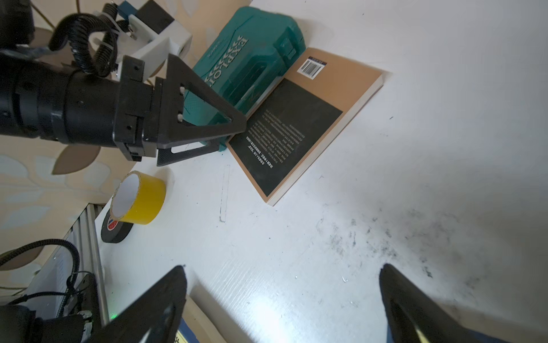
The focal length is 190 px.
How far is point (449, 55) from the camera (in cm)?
22.6
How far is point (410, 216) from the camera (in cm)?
18.6
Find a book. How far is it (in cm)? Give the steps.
Pixel: (326, 87)
Endpoints: (246, 175), (350, 60)
Size in pixels = √((350 − 246)² + (175 − 60)²) = 155 px
True size ≈ 21.0 cm
Distance = focal length × true size ÷ size in pixels = 190 × 21.0 ÷ 155 = 25.7 cm
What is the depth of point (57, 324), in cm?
30.5
